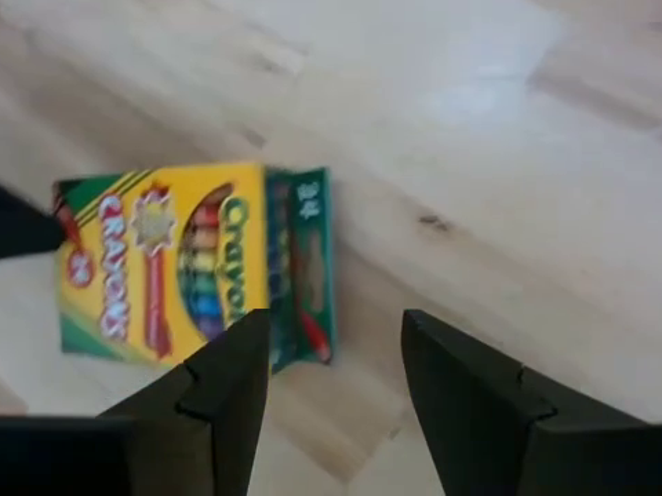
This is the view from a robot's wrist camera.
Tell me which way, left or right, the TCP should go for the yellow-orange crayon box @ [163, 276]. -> left
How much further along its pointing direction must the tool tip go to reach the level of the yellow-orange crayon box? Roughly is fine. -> approx. 5 cm
